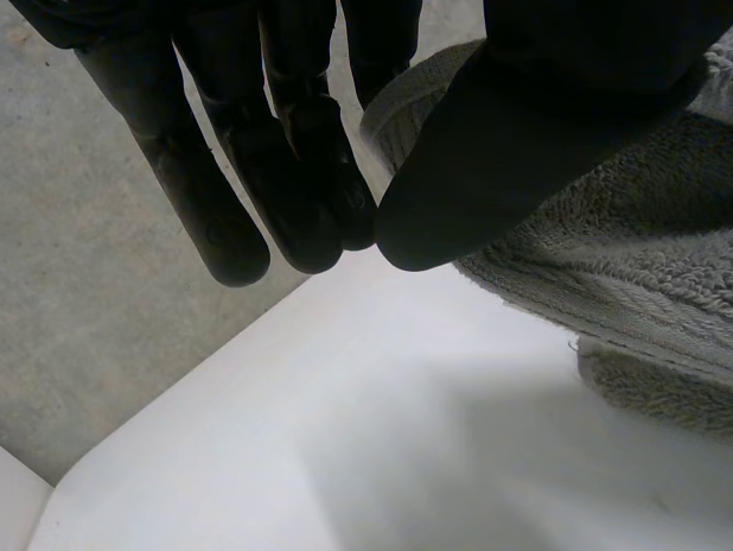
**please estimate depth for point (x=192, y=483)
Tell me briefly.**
Point (x=192, y=483) sits about 0.371m away.

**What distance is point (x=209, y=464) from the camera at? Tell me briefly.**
0.382m or so.

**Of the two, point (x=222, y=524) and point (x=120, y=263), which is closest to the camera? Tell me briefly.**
Point (x=222, y=524).

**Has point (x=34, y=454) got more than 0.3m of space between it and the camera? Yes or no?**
Yes

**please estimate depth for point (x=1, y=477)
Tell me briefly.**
I'd say 0.499m.

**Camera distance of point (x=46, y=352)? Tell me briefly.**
The camera is 0.547m from point (x=46, y=352).

